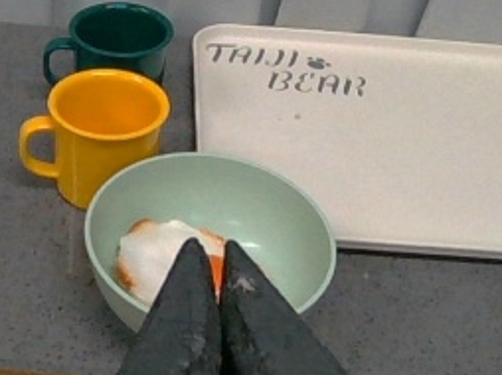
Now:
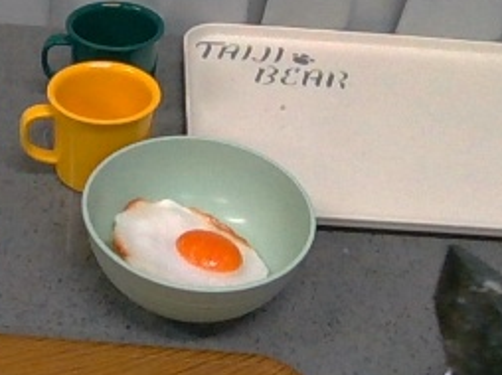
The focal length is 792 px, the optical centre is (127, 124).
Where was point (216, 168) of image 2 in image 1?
[228, 188]
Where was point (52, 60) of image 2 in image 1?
[54, 65]
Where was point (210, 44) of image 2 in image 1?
[220, 46]
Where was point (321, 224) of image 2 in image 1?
[341, 246]
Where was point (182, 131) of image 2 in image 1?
[192, 142]
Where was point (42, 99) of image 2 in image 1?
[43, 109]
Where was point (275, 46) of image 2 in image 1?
[289, 49]
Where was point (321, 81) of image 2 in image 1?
[337, 88]
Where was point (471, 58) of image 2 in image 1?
[495, 63]
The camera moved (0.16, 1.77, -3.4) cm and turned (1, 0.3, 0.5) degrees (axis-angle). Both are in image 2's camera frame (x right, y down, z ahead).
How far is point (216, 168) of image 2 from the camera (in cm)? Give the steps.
In image 1: (228, 188)
Lens distortion: small
With the camera's turn undone = (228, 188) rotated by (-1, -0.3, -0.5) degrees = (225, 201)
Shift in y = 201 - 168 = 33 px
Pixels from centre = 201 - 124 = 77 px
Depth = (focal length * move down - pixels from centre * move ahead) / shift = (792 * 1.77 - 77 * (-3.4)) / 33 = (1401.84 - (-261.8)) / 33 = 1663.64 / 33 = 50.4 cm
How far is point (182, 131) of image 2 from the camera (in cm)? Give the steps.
In image 1: (192, 142)
Lens distortion: small
With the camera's turn undone = (192, 142) rotated by (-1, -0.3, -0.5) degrees = (188, 155)
Shift in y = 155 - 131 = 24 px
Pixels from centre = 155 - 124 = 31 px
Depth = (focal length * move down - pixels from centre * move ahead) / shift = (792 * 1.77 - 31 * (-3.4)) / 24 = (1401.84 - (-105.4)) / 24 = 1507.24 / 24 = 62.8 cm
